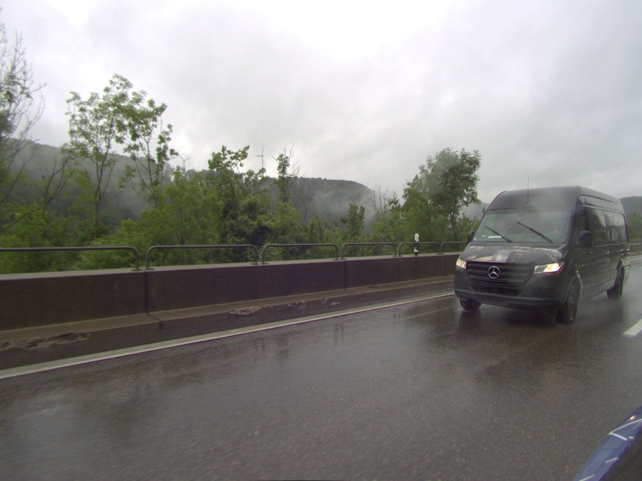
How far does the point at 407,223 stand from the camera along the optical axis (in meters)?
26.0

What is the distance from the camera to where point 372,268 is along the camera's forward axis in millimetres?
10852

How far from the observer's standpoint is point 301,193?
28.8 meters

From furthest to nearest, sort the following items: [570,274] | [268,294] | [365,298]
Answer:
1. [365,298]
2. [268,294]
3. [570,274]

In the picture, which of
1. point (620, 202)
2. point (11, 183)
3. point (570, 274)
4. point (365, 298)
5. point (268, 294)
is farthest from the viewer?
point (11, 183)

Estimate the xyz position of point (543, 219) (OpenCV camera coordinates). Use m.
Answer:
(4.92, -0.46, 9.08)

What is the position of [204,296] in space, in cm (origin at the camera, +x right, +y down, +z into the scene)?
(-220, 102, 743)

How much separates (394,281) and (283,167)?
14114mm

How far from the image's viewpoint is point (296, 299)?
838 cm

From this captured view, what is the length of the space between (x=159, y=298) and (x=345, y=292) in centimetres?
434

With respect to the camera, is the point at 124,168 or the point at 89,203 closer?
the point at 89,203

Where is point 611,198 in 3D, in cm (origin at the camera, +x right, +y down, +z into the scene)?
(712, -99, 1014)

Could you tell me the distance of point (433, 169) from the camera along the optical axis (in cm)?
2483

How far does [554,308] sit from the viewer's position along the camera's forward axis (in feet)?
23.5

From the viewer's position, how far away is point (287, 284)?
8.77m

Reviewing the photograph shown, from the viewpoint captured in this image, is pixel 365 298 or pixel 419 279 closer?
pixel 365 298

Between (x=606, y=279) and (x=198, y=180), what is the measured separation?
430 inches

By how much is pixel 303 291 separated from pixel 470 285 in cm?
353

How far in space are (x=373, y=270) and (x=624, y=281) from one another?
6240 mm

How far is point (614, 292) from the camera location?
9.99m

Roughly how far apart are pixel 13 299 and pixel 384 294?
7.52m

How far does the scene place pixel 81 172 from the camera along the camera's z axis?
1621cm

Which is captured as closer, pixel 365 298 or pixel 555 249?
pixel 555 249
